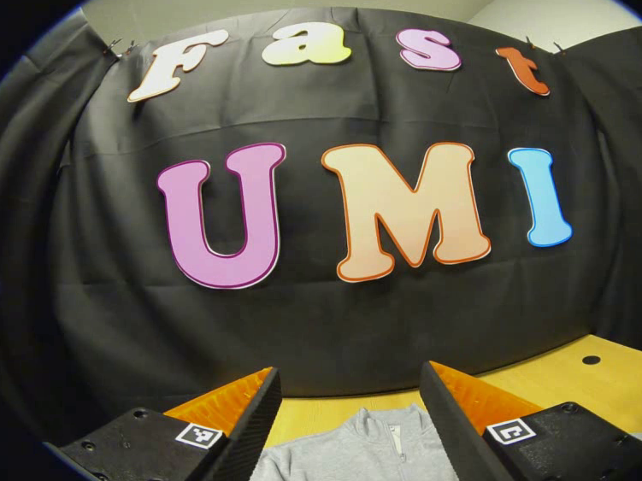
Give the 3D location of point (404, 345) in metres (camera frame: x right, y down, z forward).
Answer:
(0.166, 0.243, 0.498)

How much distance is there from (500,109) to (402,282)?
21.52 inches

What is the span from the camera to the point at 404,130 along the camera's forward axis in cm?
51.4

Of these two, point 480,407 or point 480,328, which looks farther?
point 480,328

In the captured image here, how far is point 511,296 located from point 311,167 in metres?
0.522

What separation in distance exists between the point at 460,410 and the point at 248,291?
0.487 metres

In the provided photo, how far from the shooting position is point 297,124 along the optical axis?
519 millimetres

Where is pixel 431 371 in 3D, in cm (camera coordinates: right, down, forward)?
(5.6, 7.8, 11.9)

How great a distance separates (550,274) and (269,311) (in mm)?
644

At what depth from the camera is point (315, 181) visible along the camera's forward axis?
1.687 ft

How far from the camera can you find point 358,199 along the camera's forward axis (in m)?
0.507

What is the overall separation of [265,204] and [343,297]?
252 millimetres

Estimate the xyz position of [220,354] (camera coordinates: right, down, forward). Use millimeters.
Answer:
(-227, 281, 526)

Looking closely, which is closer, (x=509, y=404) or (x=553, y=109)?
(x=509, y=404)

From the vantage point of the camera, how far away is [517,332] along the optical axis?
47.2 cm

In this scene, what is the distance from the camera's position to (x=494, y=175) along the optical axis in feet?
1.630

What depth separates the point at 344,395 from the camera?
51.7 centimetres

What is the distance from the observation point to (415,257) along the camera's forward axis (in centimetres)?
50.1

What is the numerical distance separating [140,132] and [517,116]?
943 mm

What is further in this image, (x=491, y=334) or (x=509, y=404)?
(x=491, y=334)

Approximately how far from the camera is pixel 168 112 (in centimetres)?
52.3
